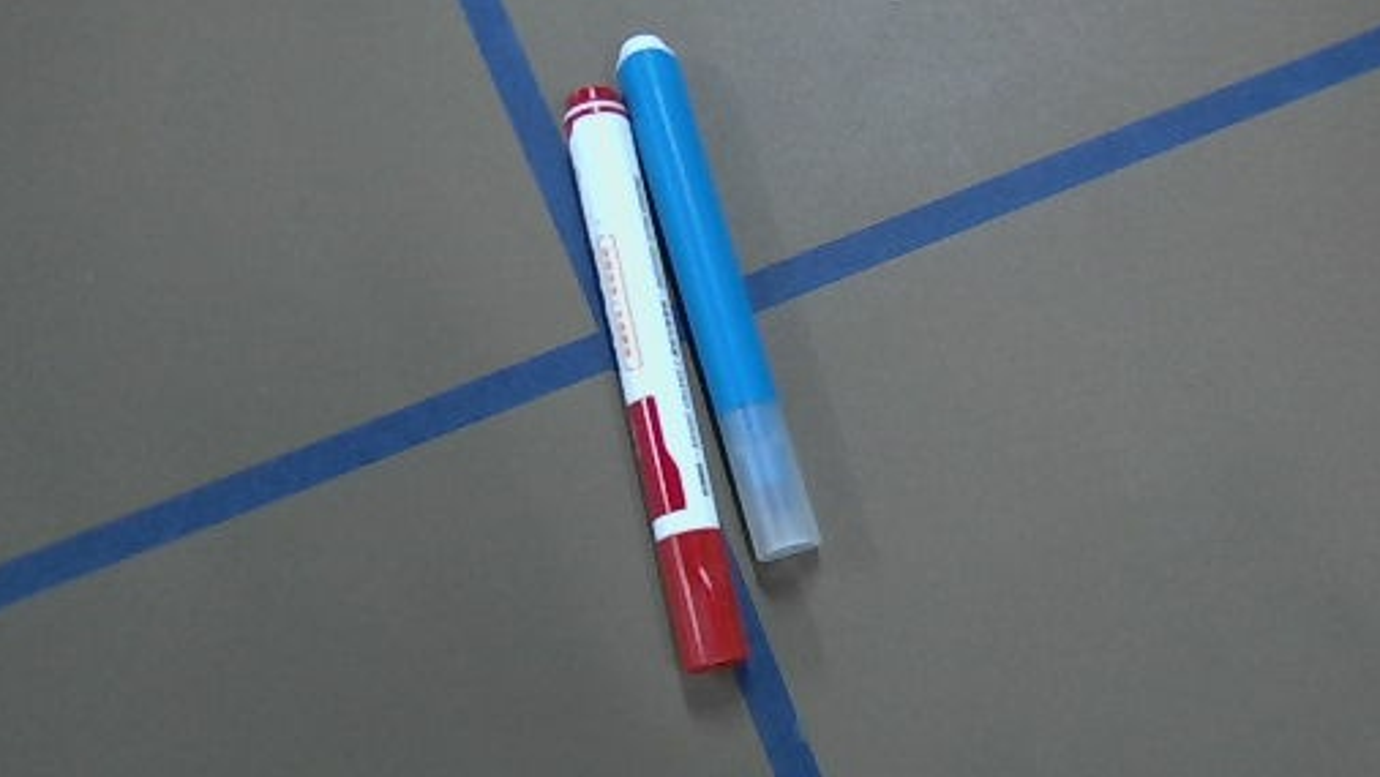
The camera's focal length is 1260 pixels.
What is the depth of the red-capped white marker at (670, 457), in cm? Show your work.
Real size: about 14.2 cm
Endpoints: (591, 89), (716, 667)
Apparent size = sqrt((716 - 591)^2 + (667 - 89)^2) = 591 px
Depth = focal length * real size / apparent size = 1260 * 14.2 / 591 = 30.3 cm
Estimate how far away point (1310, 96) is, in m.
0.319
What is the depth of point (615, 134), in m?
0.302
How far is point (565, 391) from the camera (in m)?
0.304
